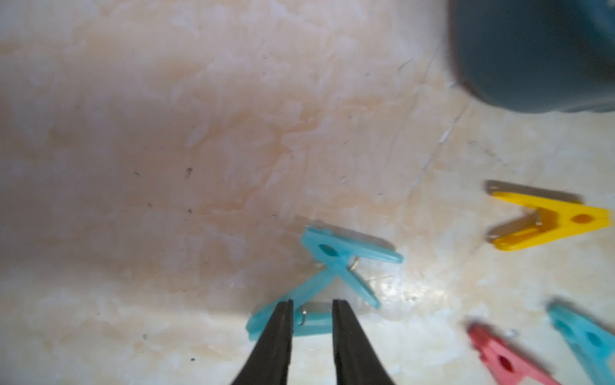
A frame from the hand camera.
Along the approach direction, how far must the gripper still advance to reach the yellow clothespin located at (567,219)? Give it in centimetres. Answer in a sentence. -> The forward distance from the fingertips along the gripper's axis to the yellow clothespin located at (567,219) is 3.2 centimetres.
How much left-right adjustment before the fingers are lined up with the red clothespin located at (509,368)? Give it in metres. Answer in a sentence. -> Measured left/right from the fingertips, the red clothespin located at (509,368) sits 0.108 metres to the right.
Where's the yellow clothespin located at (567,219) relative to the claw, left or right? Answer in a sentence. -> For alignment with the yellow clothespin located at (567,219), the direction of travel is right.
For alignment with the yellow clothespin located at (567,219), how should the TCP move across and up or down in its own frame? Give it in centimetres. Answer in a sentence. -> To center the yellow clothespin located at (567,219) on the tool axis, the gripper moves 13.4 centimetres to the right and 2.4 centimetres up.
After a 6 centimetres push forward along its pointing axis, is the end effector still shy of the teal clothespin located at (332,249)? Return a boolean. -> false
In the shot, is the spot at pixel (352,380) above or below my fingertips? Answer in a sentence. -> The spot at pixel (352,380) appears below the fingertips in the shot.
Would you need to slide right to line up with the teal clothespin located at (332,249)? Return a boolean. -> true
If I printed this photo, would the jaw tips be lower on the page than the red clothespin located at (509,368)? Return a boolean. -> False.
